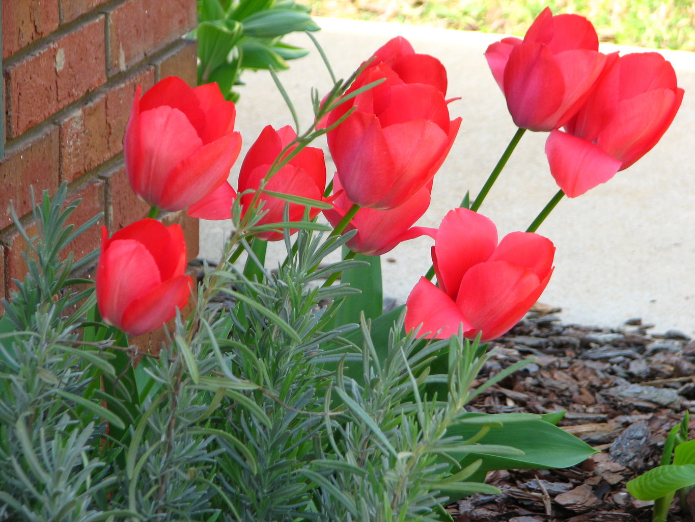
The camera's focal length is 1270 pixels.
the green tulip stem at pixel [496, 170] z-depth - 89.9 cm
the tulip petal at pixel [161, 150] z-depth - 70.8 cm
the red flower cluster at pixel [584, 98] z-depth - 85.4 cm
the red brick at pixel [55, 76] z-depth - 105.4 cm
